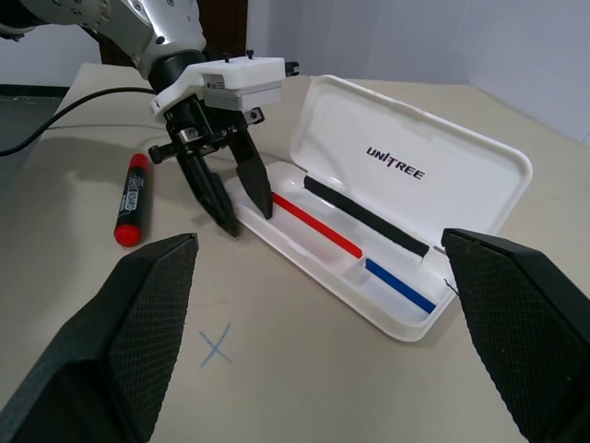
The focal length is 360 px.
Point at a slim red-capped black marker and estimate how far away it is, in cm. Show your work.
Pixel: (127, 230)
Edges: (121, 199), (144, 201)
Size in pixels = sqrt((144 - 121)^2 + (201 - 199)^2) = 23 px
Actual size ≈ 1.7 cm
Distance from the camera = focal length * actual size / size in pixels = 360 * 1.7 / 23 = 26.6 cm
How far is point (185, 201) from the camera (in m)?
0.321
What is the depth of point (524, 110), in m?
0.742
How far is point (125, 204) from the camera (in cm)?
28.2
